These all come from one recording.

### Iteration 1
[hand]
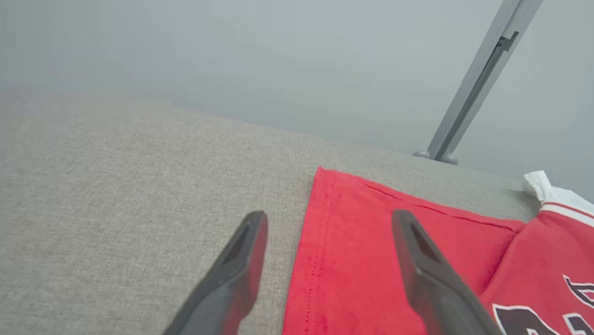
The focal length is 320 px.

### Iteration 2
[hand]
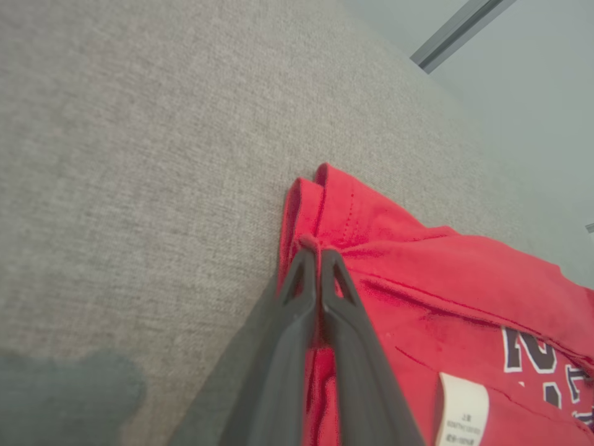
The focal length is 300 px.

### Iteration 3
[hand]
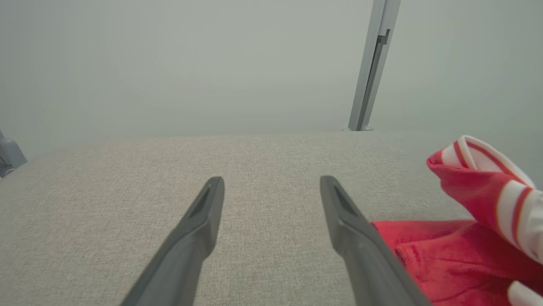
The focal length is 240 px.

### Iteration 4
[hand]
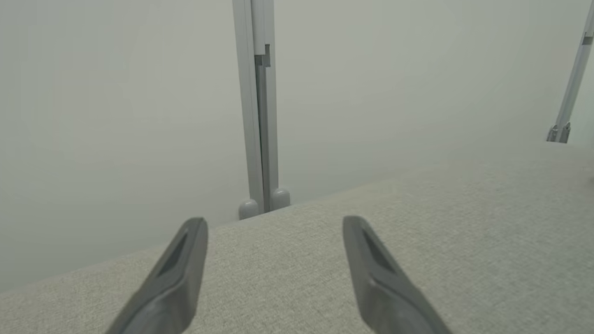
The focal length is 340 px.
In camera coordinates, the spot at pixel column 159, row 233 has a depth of 558 mm.
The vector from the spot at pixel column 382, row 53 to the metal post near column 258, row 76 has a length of 264 mm.
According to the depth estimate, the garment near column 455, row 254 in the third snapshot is 150 mm from the camera.
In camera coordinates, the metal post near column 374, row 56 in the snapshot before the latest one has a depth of 635 mm.
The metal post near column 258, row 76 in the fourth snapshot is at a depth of 591 mm.
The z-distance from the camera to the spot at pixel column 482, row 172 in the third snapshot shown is 129 mm.
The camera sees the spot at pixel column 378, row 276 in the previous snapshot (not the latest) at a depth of 59 mm.
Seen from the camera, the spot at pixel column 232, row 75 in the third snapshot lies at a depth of 618 mm.
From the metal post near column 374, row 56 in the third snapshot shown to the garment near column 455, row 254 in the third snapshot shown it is 602 mm.
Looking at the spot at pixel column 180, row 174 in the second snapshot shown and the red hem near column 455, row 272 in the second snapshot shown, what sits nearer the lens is the spot at pixel column 180, row 174 in the second snapshot shown.
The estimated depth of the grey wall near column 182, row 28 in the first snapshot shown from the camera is 570 mm.
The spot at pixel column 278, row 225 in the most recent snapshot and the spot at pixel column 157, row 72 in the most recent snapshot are 320 mm apart.
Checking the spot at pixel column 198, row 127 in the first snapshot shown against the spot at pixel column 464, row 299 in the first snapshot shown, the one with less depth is the spot at pixel column 464, row 299 in the first snapshot shown.
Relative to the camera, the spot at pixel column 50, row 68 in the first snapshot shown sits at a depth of 621 mm.
